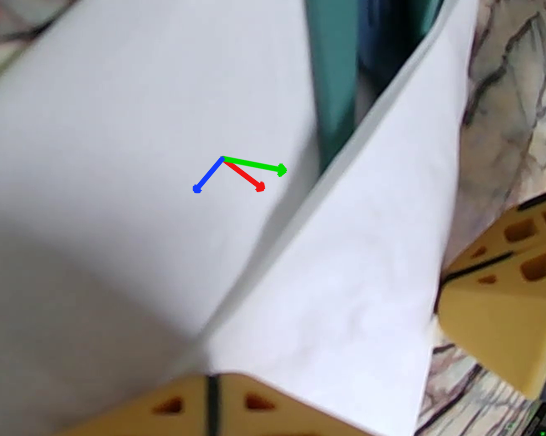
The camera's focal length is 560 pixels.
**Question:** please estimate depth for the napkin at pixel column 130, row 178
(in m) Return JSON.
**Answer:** {"result_m": 0.078}

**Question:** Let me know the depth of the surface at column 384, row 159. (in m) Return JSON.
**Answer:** {"result_m": 0.111}

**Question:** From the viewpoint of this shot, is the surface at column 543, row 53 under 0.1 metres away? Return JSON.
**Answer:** {"result": false}

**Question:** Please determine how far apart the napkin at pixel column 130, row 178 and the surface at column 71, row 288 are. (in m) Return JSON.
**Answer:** {"result_m": 0.018}

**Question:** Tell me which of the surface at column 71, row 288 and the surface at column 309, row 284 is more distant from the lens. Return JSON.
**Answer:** {"result": "surface at column 309, row 284"}

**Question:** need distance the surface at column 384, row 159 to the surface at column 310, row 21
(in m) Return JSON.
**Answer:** {"result_m": 0.032}

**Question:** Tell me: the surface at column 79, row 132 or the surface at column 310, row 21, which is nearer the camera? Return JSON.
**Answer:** {"result": "surface at column 79, row 132"}

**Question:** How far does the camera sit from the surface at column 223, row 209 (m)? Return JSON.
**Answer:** {"result_m": 0.093}

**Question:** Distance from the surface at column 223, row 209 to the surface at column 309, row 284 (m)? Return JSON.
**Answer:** {"result_m": 0.025}

